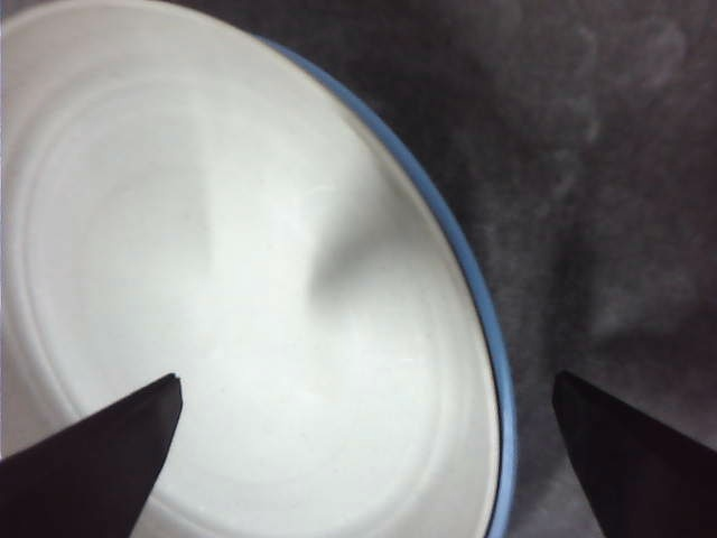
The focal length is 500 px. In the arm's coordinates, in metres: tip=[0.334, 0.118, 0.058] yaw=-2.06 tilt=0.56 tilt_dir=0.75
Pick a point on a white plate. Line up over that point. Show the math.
White plate: at (213, 226)
Where the gripper would land: (408, 361)
Gap right in the image ≈ -0.068 m
Gap up in the image ≈ 0.033 m
Image right, in the arm's axes = (cos(yaw), sin(yaw)) = (cos(-2.06), sin(-2.06)) = (-0.470, -0.883)
Image up, in the arm's axes = (-sin(yaw), cos(yaw)) = (0.883, -0.470)
Move = gap right · image right + gap up · image up = -0.068 · (-0.470, -0.883) + 0.033 · (0.883, -0.470) = (0.061, 0.045) m
Goal = tip + move = (0.334, 0.118) + (0.061, 0.045) = (0.395, 0.163) m
Distance to move = √(0.061² + 0.045²) = 0.076 m
Lined up already (within 0.02 m)? 0.076 ≥ 0.02, so no
